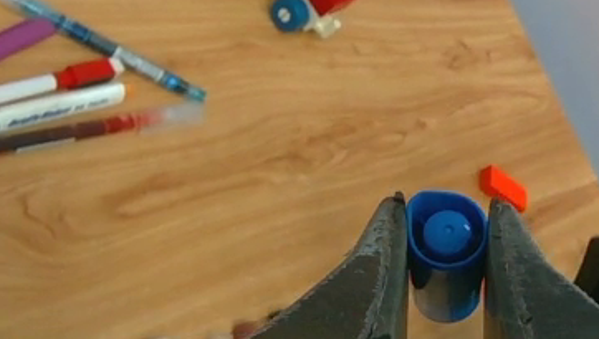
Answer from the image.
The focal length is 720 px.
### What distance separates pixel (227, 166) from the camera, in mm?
472 mm

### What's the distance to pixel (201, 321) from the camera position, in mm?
420 mm

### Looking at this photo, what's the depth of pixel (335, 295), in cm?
9.6 cm

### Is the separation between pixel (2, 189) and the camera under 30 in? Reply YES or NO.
YES

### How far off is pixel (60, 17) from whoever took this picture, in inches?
17.1 in

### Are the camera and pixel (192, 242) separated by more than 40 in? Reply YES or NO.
NO

